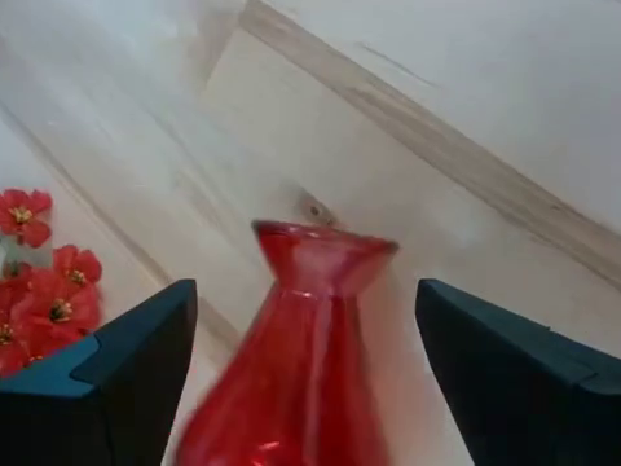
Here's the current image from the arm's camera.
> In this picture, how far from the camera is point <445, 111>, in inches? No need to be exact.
5 in
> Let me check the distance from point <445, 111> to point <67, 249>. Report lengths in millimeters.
186 mm
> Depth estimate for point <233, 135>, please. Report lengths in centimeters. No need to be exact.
16 cm
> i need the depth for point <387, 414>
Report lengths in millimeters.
146 mm
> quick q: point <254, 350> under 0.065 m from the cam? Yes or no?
no
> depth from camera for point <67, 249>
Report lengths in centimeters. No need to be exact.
20 cm
